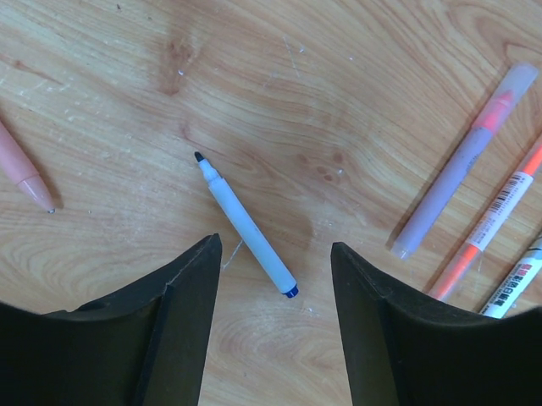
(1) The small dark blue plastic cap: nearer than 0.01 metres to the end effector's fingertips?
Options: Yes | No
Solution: No
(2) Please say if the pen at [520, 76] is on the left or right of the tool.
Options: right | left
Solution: right
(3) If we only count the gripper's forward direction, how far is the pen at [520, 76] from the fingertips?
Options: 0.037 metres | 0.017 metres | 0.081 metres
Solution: 0.081 metres
